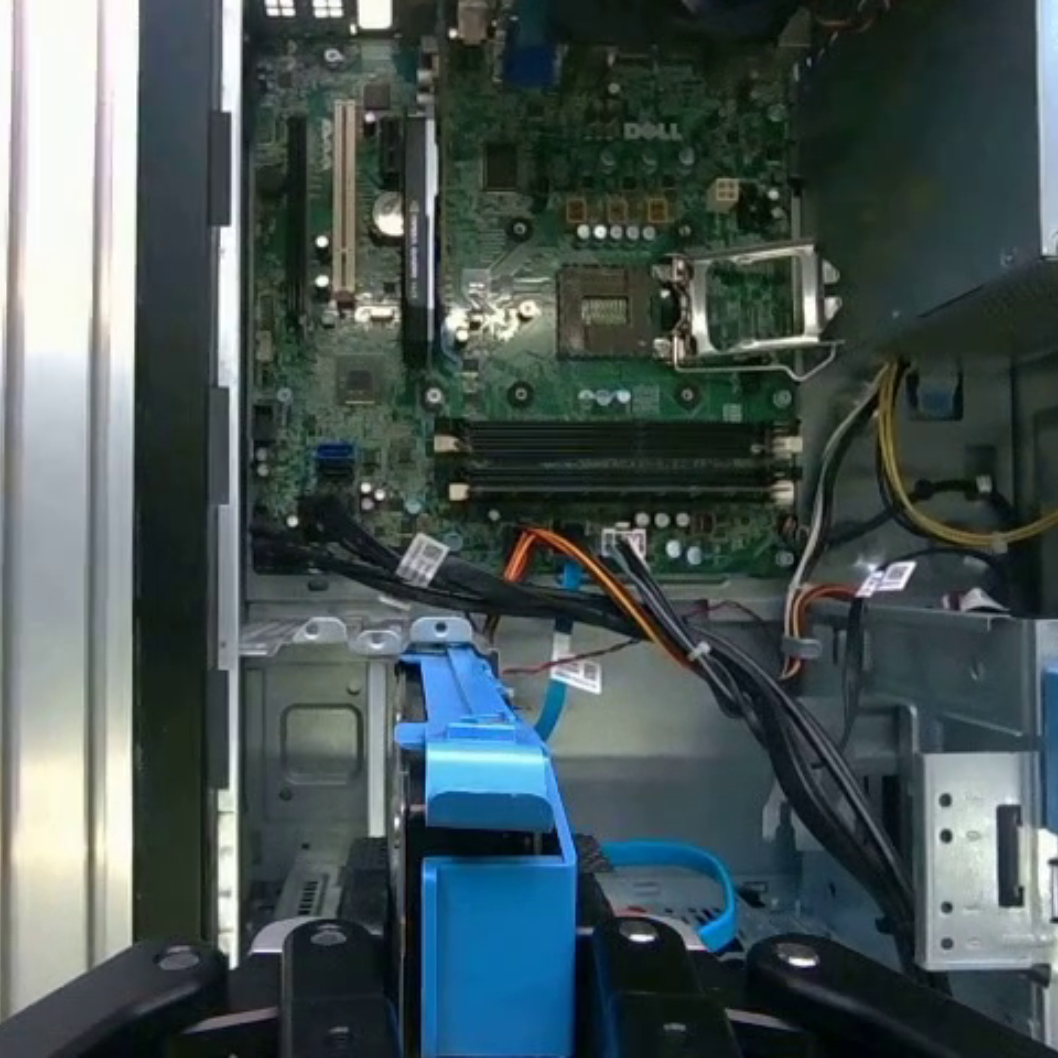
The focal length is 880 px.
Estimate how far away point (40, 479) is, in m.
0.404
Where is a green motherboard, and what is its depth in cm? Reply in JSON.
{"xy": [532, 402], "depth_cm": 39.1}
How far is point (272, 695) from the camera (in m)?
0.400
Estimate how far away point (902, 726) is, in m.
0.312
